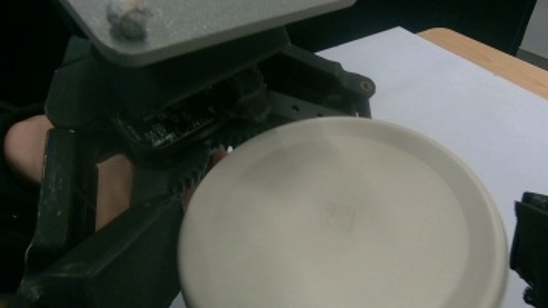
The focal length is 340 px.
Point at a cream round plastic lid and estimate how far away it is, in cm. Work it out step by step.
Pixel: (342, 254)
Edges: (180, 243), (505, 243)
Size in pixels = 505 - 180 = 325 px
True size ≈ 7.2 cm
Distance from the camera = focal length · true size / size in pixels = 340 · 7.2 / 325 = 7.5 cm
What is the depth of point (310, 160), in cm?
9.0
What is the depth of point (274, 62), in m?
0.122
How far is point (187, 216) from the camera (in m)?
0.079
